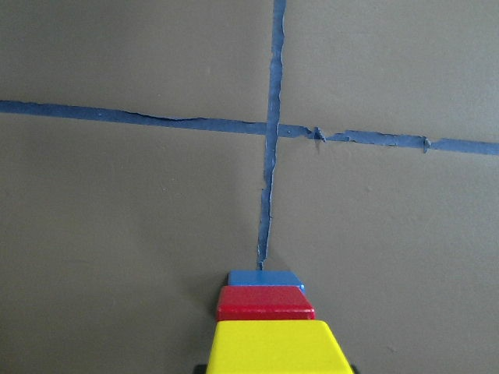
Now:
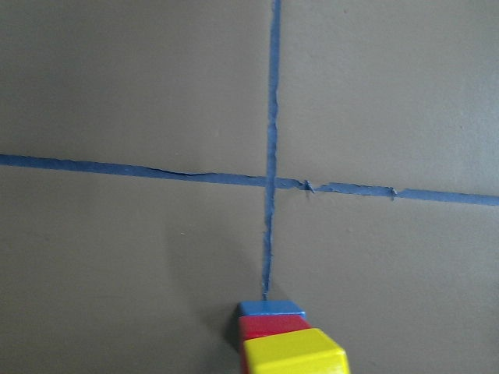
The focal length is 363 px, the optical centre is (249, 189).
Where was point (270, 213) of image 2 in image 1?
[270, 167]
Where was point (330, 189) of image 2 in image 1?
[347, 138]
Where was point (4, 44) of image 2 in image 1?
out of view
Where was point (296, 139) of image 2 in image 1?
[305, 77]
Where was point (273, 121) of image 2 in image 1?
[277, 55]
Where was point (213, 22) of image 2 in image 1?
out of view
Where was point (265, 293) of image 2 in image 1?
[261, 261]
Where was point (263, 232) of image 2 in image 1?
[262, 190]
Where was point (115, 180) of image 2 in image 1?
[86, 126]
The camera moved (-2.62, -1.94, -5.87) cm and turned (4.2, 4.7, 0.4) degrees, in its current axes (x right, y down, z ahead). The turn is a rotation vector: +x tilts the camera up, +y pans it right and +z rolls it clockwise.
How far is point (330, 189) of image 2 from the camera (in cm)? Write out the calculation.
Match in image 1: (347, 138)
Lens distortion: small
Corrected for the turn = (347, 138) rotated by (-4.2, -4.7, -0.4) degrees = (315, 165)
Parallax in y = 165 - 189 = -24 px
Pixels from centre = 165 - 189 = -24 px
Depth = (focal length * move down - pixels from centre * move ahead) / parallax = (363 * (-1.94) - (-24) * (-5.87)) / (-24) = (-704.22 - 140.88) / (-24) = -845.1 / (-24) = 35.2 cm
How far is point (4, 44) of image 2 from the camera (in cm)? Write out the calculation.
Match in image 1: out of view, so can't triangulate
Depth ~ 33.2 cm
